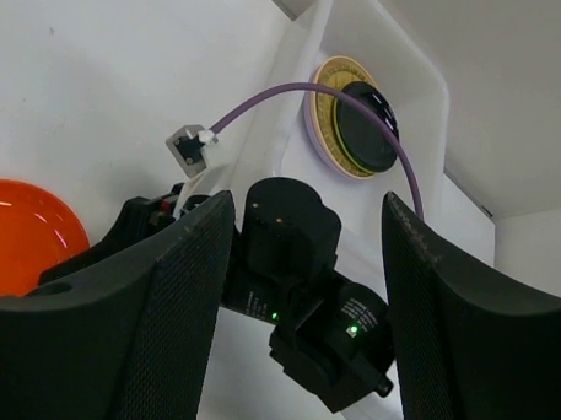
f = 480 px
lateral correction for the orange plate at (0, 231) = Left
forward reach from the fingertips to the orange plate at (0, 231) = 0.117 metres
